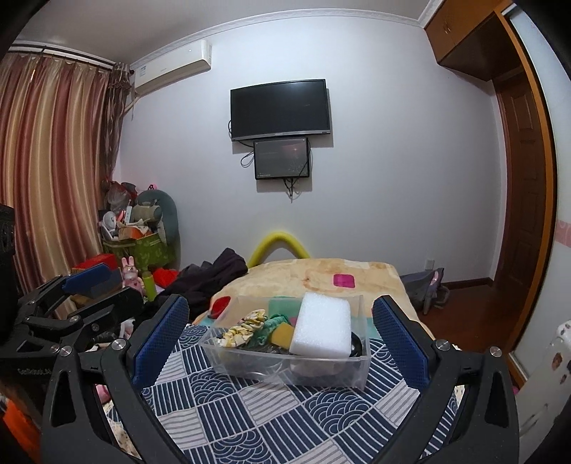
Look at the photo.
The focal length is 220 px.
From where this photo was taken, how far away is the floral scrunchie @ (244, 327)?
1.0 feet.
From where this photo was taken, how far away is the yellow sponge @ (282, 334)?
1.1 feet.
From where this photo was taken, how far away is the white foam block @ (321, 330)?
0.9 feet.
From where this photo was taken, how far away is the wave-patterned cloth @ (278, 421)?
0.7 feet.
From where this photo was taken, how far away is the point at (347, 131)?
4.6 feet.
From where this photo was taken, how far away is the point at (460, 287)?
4.9 feet.
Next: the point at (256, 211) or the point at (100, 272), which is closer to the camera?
The point at (100, 272).
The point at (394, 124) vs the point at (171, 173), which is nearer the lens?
The point at (394, 124).
